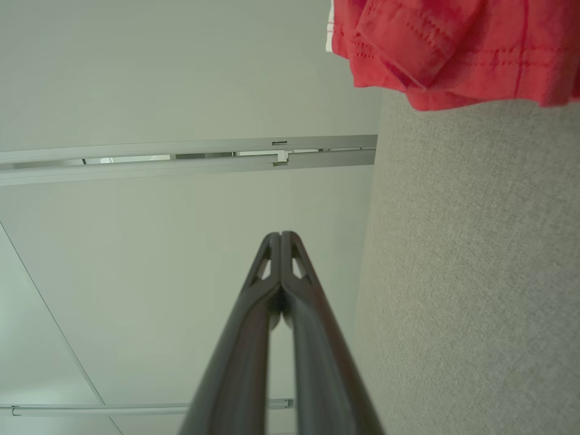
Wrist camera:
farther target (the spot at (181, 383), the spot at (487, 263)) - The spot at (181, 383).
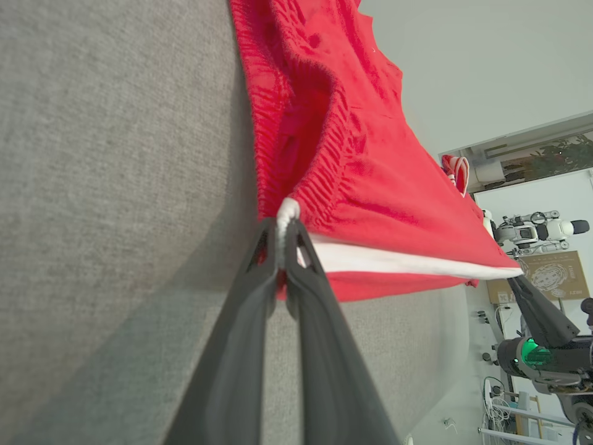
farther target (the spot at (567, 290), the spot at (134, 330)) - The spot at (567, 290).
